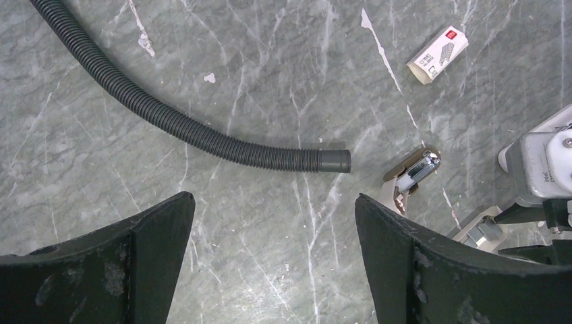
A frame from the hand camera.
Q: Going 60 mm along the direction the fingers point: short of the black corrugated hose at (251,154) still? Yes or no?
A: Yes.
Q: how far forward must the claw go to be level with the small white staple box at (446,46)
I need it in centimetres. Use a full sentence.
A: Measured along the approach axis, the fingertips are short of the small white staple box at (446,46) by 19.7 cm.
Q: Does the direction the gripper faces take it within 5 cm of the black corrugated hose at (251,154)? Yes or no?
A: No.
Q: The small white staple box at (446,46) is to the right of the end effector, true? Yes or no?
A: Yes.
